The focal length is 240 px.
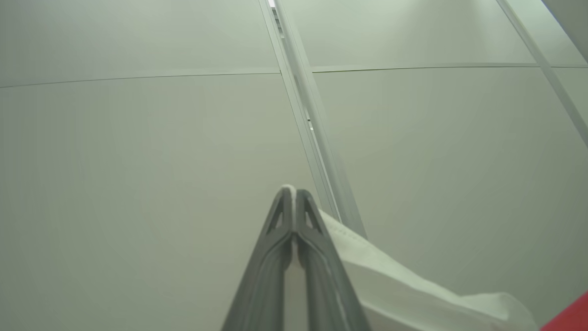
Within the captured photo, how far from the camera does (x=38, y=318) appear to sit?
11.11 inches

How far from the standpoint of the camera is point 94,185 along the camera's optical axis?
36.5 centimetres

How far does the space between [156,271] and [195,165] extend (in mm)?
177

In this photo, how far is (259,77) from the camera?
53.0cm

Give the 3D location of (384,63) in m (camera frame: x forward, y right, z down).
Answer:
(0.613, 0.227, -0.255)

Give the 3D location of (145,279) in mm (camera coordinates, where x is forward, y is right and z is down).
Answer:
(336, -214, 164)

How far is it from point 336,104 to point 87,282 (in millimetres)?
524

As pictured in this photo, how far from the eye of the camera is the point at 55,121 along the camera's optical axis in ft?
1.254

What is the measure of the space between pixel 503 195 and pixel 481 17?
2.058ft

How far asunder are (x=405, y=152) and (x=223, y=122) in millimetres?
376

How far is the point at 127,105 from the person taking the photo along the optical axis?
428 millimetres

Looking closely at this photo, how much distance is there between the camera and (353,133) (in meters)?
0.511

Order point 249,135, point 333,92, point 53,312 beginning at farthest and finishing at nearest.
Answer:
point 333,92 > point 249,135 > point 53,312

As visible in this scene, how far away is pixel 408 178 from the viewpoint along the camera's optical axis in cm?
48.8

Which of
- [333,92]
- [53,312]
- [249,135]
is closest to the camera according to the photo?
[53,312]

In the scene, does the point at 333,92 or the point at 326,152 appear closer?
the point at 326,152

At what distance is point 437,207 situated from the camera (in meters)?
0.476

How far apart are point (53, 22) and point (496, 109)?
1005 mm

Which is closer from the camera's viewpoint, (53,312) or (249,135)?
(53,312)

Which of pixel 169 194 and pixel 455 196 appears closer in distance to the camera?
pixel 169 194

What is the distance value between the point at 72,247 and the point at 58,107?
235mm

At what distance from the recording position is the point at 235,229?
1.316 feet

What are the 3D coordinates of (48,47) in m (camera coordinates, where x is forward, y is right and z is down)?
(0.423, -0.437, -0.211)
